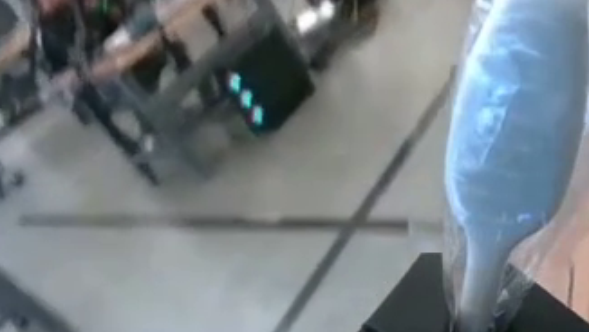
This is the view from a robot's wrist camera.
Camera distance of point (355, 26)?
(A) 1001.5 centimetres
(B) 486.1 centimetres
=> B
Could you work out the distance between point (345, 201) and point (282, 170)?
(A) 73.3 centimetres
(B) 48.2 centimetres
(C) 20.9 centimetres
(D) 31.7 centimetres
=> A
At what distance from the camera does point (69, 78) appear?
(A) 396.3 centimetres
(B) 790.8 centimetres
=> A
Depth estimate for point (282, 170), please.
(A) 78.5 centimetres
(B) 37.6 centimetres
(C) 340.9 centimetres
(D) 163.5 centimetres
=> C
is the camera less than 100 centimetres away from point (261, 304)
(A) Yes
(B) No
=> B
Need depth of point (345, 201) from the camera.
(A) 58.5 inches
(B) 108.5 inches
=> B
